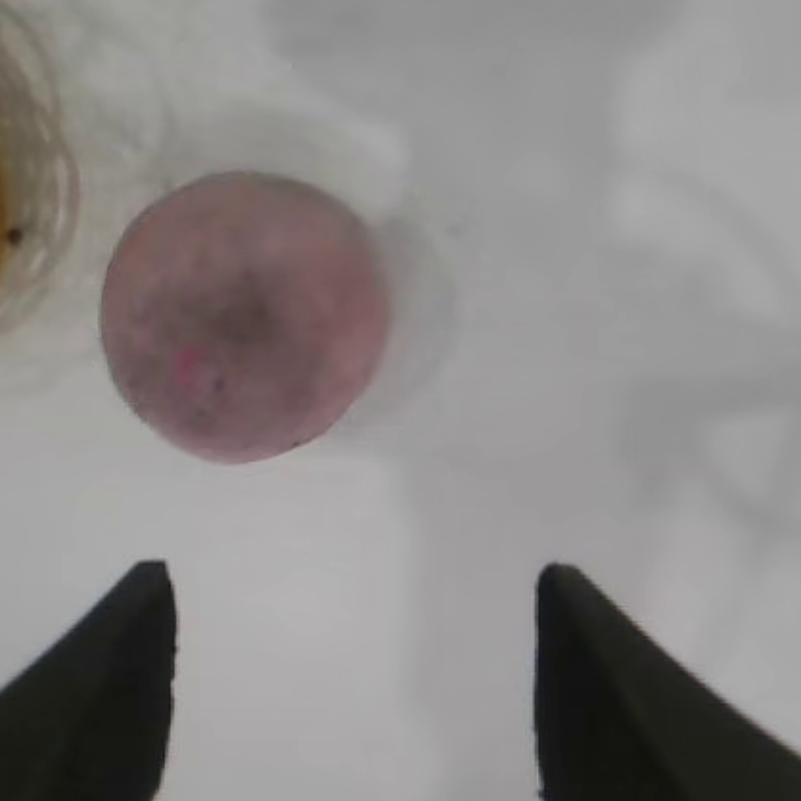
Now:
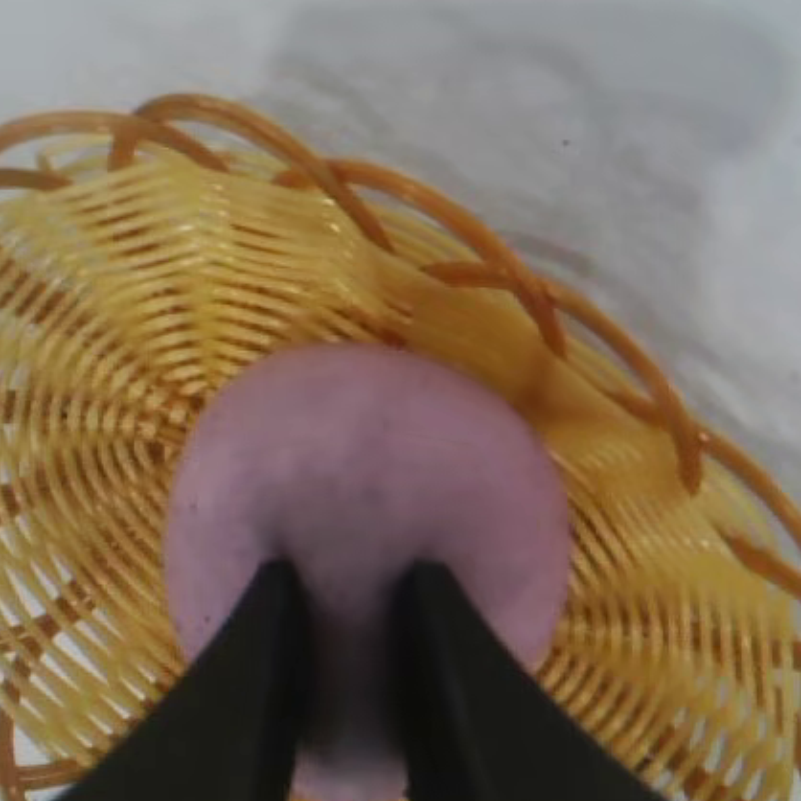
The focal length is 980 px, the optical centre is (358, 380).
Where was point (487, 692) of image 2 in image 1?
on the gripper
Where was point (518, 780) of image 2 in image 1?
on the gripper
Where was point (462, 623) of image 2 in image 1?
on the gripper
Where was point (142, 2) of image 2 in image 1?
out of view
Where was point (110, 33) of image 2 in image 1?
out of view
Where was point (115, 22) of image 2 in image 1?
out of view
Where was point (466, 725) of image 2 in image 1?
on the gripper
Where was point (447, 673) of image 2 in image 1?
on the gripper
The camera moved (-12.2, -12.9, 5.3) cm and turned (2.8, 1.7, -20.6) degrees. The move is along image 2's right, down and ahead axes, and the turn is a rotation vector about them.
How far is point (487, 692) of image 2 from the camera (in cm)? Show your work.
Same point in image 1: it moves with the camera, so can't triangulate
Estimated depth ≈ 9.0 cm
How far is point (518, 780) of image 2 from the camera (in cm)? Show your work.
Same point in image 1: it moves with the camera, so can't triangulate
Estimated depth ≈ 7.6 cm
